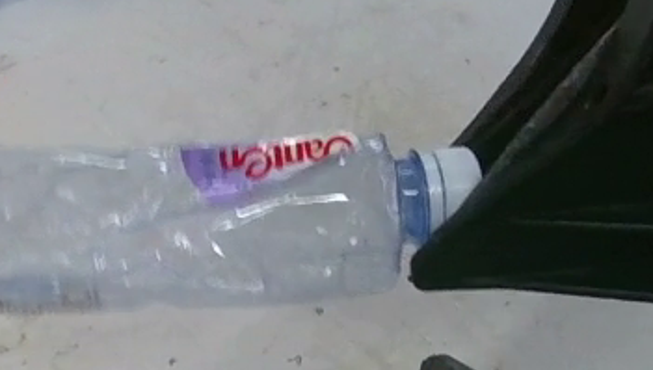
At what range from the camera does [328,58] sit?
0.637 meters

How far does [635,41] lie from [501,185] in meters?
0.052

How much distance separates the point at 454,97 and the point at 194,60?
0.196 meters

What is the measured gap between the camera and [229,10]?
0.655 meters

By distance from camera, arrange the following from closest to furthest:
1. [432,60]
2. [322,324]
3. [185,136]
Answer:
[322,324], [185,136], [432,60]

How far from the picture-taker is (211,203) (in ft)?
0.847

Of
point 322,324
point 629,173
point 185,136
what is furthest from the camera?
point 185,136

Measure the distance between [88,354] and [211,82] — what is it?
0.790 ft

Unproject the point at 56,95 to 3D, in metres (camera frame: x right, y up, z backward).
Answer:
(-0.192, 0.064, -0.561)

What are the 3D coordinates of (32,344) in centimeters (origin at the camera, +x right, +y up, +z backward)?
(-16.5, -8.9, -42.8)

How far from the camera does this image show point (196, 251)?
0.253 meters

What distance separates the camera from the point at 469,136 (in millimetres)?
282

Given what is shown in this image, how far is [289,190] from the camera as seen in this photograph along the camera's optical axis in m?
0.260

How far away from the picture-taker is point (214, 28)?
2.092 ft

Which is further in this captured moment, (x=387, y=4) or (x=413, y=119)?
(x=387, y=4)

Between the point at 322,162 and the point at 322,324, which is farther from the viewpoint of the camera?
the point at 322,324

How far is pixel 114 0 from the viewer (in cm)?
64.0

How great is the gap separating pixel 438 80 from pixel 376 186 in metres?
0.391

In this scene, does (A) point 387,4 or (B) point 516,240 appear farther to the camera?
(A) point 387,4

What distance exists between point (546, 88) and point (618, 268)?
0.202 feet

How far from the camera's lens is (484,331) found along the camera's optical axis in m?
0.493

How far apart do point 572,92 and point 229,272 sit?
113mm

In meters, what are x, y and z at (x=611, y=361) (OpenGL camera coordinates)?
(0.166, -0.106, -0.495)
